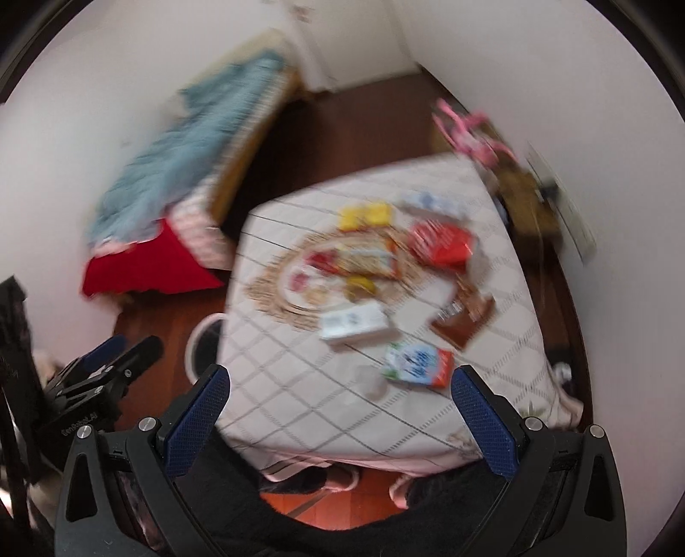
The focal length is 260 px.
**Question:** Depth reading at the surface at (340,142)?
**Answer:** It's 1.45 metres away.

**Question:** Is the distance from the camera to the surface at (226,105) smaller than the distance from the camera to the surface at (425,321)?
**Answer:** No

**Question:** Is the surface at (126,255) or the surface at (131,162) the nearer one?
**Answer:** The surface at (126,255) is closer.

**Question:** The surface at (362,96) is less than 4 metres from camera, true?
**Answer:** Yes

